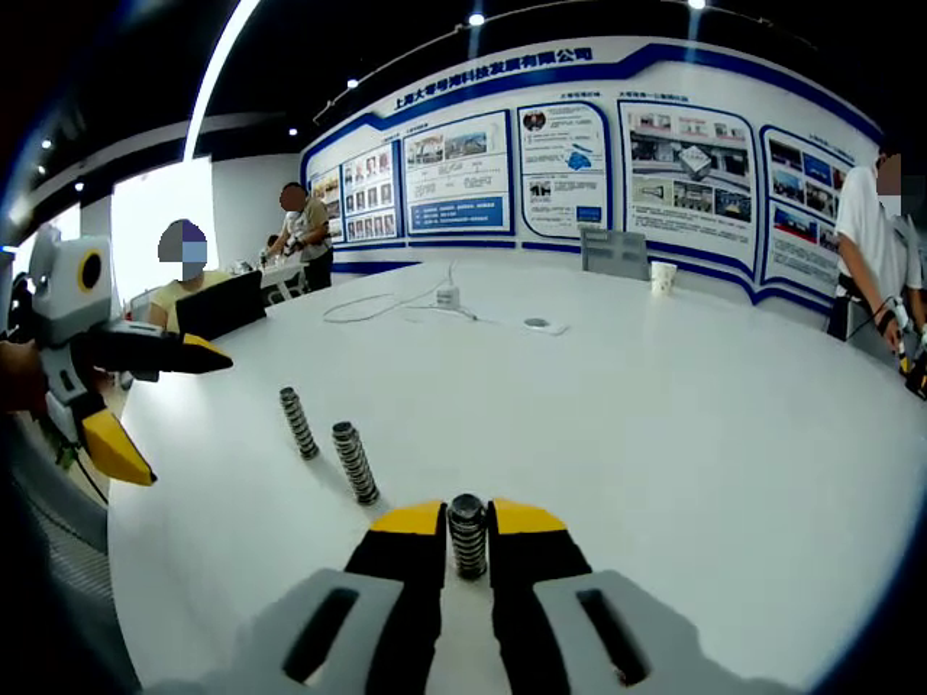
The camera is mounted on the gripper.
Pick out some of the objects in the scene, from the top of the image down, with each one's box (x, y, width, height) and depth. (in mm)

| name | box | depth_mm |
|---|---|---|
| blue white wall poster | [517, 103, 93, 136] | 1683 |
| blue white wall poster | [403, 111, 108, 124] | 2313 |
| blue white wall poster | [342, 143, 56, 99] | 2882 |
| blue white wall poster | [310, 168, 33, 75] | 3374 |
| grey office chair | [581, 227, 68, 54] | 1594 |
| paper cup | [650, 262, 26, 33] | 629 |
| grey office chair | [284, 269, 25, 28] | 2093 |
| black laptop | [175, 271, 92, 69] | 489 |
| white power adapter | [436, 285, 25, 25] | 521 |
| grey office chair | [261, 285, 24, 23] | 1884 |

